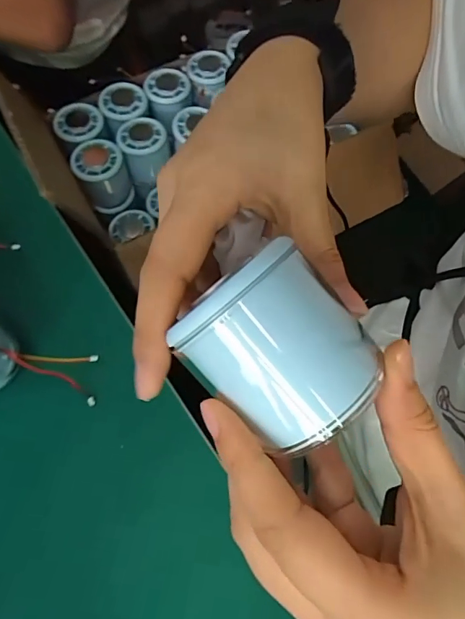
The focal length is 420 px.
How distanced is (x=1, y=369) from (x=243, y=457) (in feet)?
0.733

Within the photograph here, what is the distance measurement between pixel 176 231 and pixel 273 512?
97 millimetres

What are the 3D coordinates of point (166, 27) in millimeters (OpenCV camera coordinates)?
(-228, -972, 1448)

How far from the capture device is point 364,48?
0.287m

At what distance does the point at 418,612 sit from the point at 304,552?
0.112 ft

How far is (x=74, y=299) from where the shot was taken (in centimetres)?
34.1

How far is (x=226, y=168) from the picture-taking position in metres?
0.153

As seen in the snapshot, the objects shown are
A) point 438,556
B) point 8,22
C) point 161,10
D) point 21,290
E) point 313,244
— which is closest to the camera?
point 438,556

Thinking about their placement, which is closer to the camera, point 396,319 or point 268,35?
point 268,35

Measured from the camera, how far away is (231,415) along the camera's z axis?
13.8 centimetres

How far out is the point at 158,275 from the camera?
0.486ft

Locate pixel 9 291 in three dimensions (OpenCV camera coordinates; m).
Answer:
(-0.177, -0.015, 0.334)

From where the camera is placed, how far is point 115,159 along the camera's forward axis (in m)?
0.480

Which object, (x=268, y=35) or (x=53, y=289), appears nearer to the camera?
(x=268, y=35)

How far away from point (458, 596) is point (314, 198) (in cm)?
14.3

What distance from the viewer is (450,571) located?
0.413ft

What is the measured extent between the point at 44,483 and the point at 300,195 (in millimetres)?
307

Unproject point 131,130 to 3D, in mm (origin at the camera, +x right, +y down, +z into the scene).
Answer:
(-117, -208, 488)

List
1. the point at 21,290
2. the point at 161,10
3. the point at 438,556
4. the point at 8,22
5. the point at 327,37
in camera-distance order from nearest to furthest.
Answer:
the point at 438,556 → the point at 327,37 → the point at 21,290 → the point at 8,22 → the point at 161,10

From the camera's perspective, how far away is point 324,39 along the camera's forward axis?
0.191m

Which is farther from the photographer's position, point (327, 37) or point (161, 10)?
point (161, 10)

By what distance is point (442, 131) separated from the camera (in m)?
0.284
